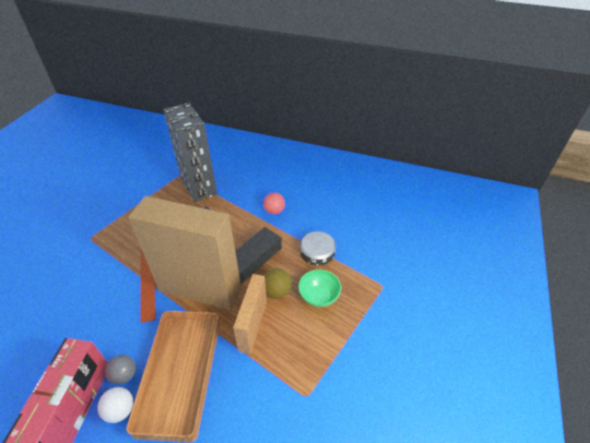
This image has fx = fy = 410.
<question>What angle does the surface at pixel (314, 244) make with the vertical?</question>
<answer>90 degrees</answer>
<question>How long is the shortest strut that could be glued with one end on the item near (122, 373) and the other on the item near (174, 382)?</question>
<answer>2.1 cm</answer>
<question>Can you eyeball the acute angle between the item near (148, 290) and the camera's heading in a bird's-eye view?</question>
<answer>15 degrees</answer>
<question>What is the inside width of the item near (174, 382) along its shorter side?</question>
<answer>11.2 cm</answer>
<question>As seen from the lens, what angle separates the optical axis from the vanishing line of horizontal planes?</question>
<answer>46 degrees</answer>
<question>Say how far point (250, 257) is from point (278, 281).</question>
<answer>10.5 cm</answer>
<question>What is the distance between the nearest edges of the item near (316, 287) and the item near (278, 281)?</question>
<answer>1.6 cm</answer>
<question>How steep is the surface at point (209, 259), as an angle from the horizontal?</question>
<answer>90 degrees</answer>
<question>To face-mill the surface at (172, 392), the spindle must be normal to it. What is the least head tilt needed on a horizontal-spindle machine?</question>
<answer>90 degrees</answer>
